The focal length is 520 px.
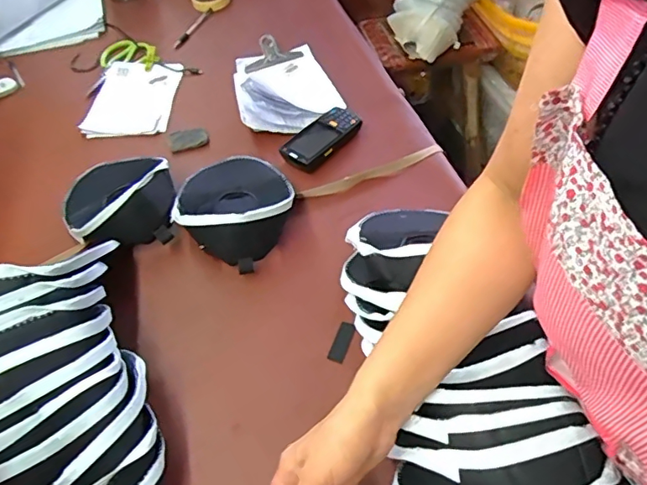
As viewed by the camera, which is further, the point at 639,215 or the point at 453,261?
the point at 453,261

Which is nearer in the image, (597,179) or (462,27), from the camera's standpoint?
(597,179)

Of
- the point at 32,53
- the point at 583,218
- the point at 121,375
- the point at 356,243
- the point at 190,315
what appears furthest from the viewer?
the point at 32,53

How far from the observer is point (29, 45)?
3.843 feet

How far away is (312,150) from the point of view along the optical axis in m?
0.82

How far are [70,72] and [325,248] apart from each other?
71.1 cm

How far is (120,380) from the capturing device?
52.9cm

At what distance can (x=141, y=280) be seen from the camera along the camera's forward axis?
2.375 ft

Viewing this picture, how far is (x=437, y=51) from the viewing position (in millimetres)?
1250

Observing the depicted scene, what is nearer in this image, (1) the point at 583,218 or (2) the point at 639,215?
(2) the point at 639,215

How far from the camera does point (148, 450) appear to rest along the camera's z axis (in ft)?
1.66

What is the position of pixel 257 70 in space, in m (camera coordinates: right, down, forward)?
(-0.127, -0.330, 1.002)

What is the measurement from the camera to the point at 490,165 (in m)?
0.41

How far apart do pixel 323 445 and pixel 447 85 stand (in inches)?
61.23

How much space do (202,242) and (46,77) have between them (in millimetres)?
634

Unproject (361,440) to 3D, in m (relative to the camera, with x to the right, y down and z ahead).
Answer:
(0.031, 0.160, 0.415)

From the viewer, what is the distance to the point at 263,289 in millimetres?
727

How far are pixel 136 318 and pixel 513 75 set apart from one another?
4.144ft

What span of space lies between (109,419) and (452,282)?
34.7 cm

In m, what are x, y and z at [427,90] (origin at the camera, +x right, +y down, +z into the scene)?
(0.345, -0.504, 1.725)

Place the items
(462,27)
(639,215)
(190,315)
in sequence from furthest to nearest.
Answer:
(462,27) → (190,315) → (639,215)

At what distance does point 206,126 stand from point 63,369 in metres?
0.54

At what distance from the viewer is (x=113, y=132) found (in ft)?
3.08
